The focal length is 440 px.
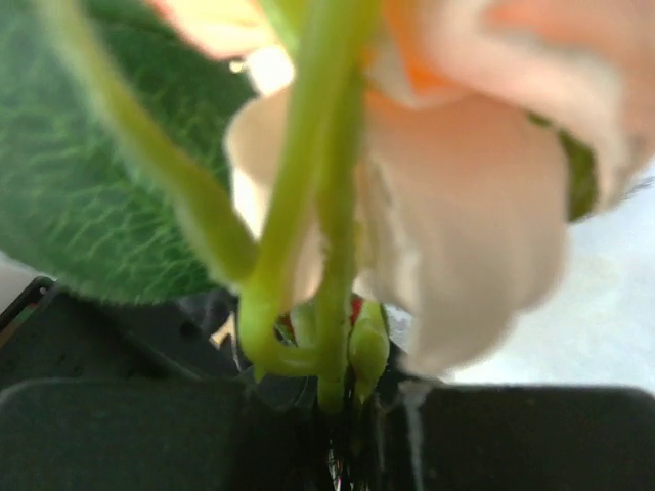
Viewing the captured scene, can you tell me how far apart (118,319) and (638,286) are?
1.087 ft

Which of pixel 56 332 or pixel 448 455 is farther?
pixel 56 332

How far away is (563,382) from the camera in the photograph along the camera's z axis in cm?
33.0

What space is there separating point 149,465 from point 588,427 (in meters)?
0.031

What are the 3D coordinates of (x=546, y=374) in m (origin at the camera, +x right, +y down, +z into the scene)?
(0.174, 0.103, 0.343)

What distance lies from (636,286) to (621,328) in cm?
3.2

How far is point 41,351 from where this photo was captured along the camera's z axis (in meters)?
0.160

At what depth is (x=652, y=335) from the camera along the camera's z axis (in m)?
0.291

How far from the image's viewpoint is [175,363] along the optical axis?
17.7cm

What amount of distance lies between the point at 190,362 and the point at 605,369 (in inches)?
11.37

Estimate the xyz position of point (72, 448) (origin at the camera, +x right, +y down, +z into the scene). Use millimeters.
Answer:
(-18, 14, 31)

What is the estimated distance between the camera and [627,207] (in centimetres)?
32.9

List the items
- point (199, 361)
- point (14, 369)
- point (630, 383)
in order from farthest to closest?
point (630, 383), point (199, 361), point (14, 369)

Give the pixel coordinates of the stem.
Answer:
[339, 255]

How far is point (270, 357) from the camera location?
8.1 centimetres

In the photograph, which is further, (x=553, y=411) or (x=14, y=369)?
(x=14, y=369)

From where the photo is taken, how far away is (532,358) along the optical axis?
35.5cm

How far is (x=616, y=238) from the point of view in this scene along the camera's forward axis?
32.9cm
